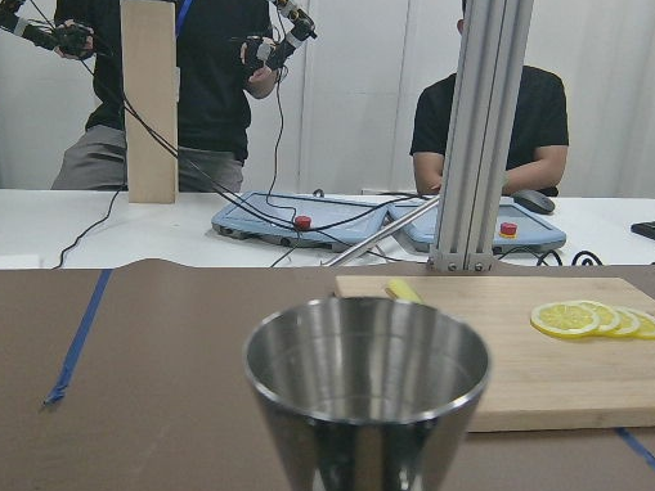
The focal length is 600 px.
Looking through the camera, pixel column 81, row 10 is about 1.562 metres away.
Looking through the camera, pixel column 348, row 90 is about 2.545 metres away.
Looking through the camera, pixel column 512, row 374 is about 0.468 metres away.
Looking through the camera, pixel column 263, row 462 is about 0.381 metres away.
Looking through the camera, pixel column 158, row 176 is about 1.212 metres away.
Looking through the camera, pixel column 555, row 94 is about 1.806 metres away.
